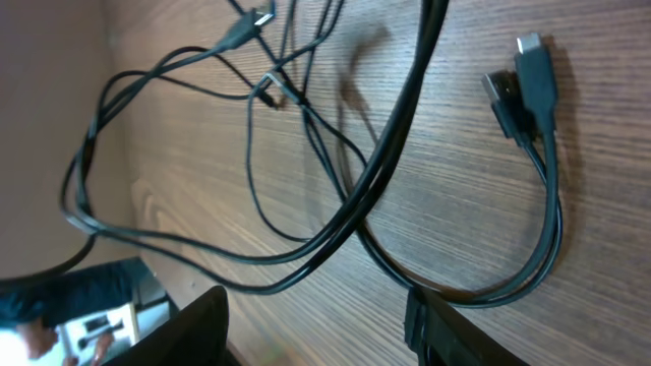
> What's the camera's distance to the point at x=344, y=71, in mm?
218 millimeters
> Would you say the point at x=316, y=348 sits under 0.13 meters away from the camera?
nope
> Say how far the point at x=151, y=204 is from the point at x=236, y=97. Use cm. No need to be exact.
44 centimeters
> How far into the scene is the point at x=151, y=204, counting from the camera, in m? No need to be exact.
0.66 meters
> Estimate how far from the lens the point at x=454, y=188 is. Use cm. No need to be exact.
17 centimeters
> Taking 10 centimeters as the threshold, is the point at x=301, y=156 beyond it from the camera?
yep
